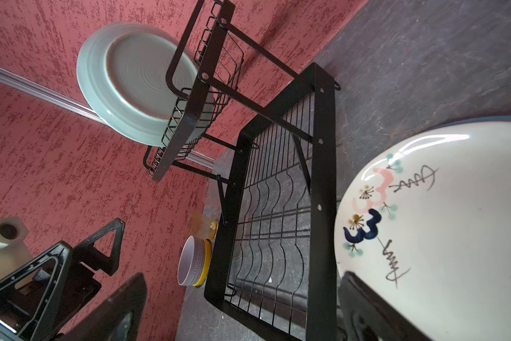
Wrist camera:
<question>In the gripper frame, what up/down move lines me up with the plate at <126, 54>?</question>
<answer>Up by 10.0 centimeters</answer>
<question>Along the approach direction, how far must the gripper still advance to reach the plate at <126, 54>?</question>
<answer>26.0 centimeters</answer>
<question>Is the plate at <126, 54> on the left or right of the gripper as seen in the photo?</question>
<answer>Left</answer>
